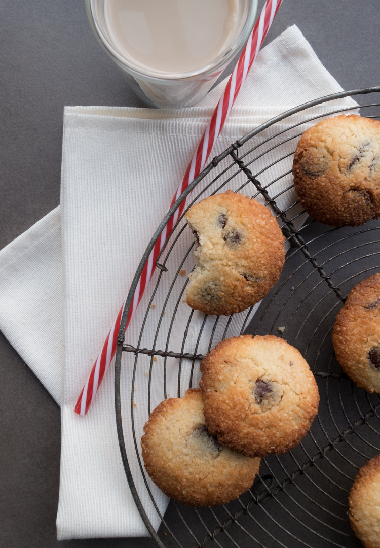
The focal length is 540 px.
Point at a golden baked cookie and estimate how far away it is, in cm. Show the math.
Location: (232, 253)
Edge pixels: (225, 315), (240, 194)
Apparent size = √((240 − 225)² + (315 − 194)²) = 122 px
True size ≈ 5.9 cm
Distance = focal length × true size / apparent size = 540 × 5.9 / 122 = 26.1 cm
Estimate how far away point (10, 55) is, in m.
0.30
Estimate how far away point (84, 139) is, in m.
0.28
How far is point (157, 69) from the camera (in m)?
0.25
